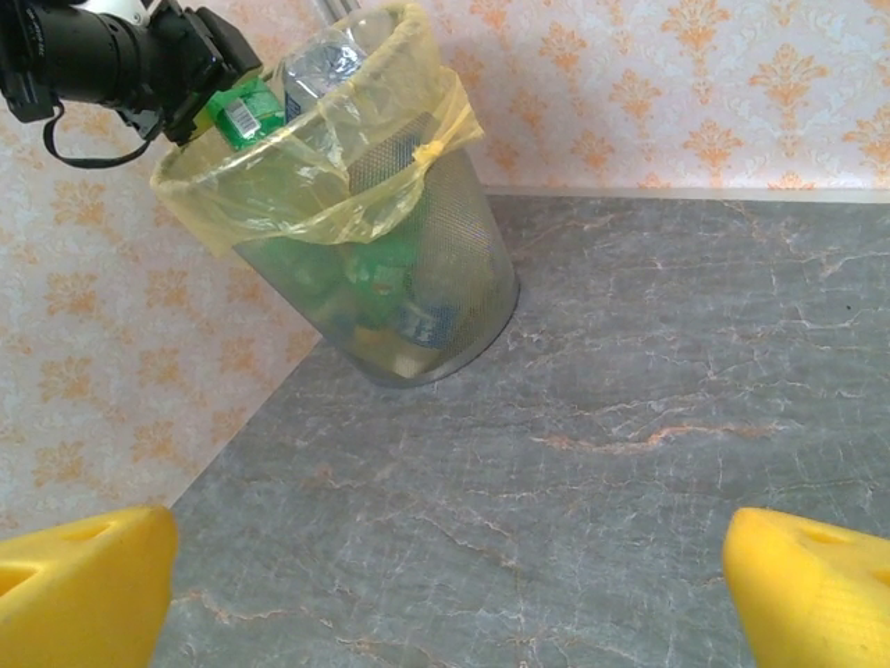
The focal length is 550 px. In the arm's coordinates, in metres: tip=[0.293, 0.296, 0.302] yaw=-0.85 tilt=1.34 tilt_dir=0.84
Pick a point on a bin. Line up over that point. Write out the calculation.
Bin: pixel (459, 279)
Spot straight below the gripper: below the picture
Gap right in the picture ≈ -0.086 m
Gap up in the picture ≈ 0.367 m
Picture right, in the arm's axes = (cos(yaw), sin(yaw)) = (cos(-0.85), sin(-0.85)) = (0.660, -0.751)
Picture up, in the arm's axes = (-sin(yaw), cos(yaw)) = (0.751, 0.660)
Move = gap right * picture right + gap up * picture up = -0.086 * (0.660, -0.751) + 0.367 * (0.751, 0.660) = (0.219, 0.307) m
Goal = tip + move = (0.293, 0.296) + (0.219, 0.307) = (0.512, 0.603) m
Length of the move = sqrt(0.219^2 + 0.307^2) = 0.377 m
Lined up before the move (within 0.02 m)? 0.377 >= 0.02, so no
